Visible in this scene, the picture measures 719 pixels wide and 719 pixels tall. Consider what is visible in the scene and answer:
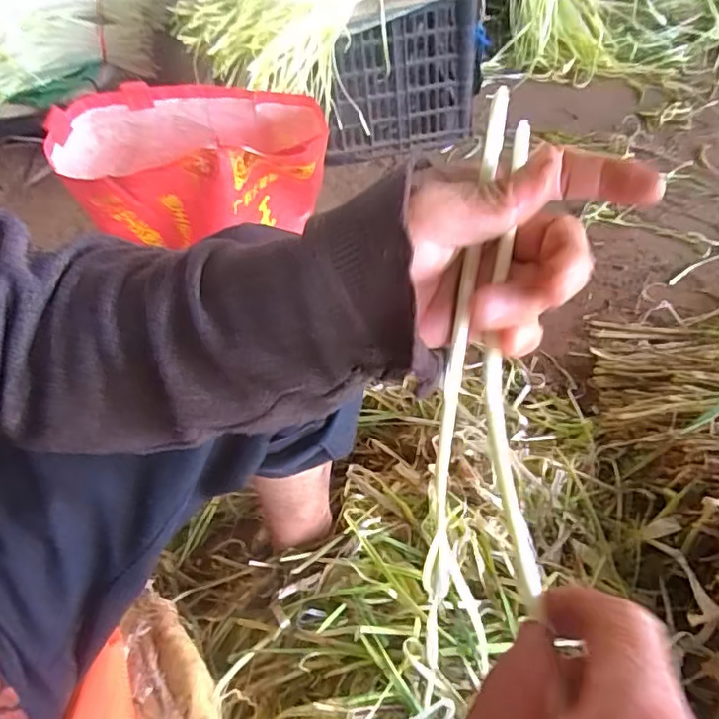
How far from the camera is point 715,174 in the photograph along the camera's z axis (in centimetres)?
116.3

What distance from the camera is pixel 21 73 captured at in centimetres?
122.6

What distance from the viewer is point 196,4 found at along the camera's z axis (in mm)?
1034

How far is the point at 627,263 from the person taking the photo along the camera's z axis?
1.017 metres

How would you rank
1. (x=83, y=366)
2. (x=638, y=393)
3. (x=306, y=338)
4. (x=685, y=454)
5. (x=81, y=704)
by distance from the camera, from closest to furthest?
(x=306, y=338) → (x=83, y=366) → (x=81, y=704) → (x=685, y=454) → (x=638, y=393)

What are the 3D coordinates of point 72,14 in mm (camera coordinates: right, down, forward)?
(-571, -683, 1230)

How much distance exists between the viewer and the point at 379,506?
0.630 meters

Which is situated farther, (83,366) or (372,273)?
(83,366)

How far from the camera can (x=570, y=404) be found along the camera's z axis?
827 millimetres

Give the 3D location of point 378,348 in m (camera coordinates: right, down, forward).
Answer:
(0.009, -0.004, 0.253)

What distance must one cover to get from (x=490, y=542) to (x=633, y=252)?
2.285 ft

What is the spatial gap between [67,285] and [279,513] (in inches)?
12.25

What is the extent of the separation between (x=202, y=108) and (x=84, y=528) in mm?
579

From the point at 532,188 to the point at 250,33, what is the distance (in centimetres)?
93.3

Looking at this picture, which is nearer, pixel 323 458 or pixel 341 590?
pixel 323 458

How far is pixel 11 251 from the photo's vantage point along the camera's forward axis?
0.316m

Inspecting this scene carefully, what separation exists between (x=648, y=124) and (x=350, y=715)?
51.70 inches

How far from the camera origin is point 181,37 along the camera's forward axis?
3.418 feet

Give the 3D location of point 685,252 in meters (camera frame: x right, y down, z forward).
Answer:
(0.572, -0.183, 1.029)

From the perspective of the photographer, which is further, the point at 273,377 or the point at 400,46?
the point at 400,46

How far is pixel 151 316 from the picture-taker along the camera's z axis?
28.5cm

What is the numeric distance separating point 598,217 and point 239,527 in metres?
0.845

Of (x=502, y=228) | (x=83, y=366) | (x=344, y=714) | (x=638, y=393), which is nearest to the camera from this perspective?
(x=502, y=228)
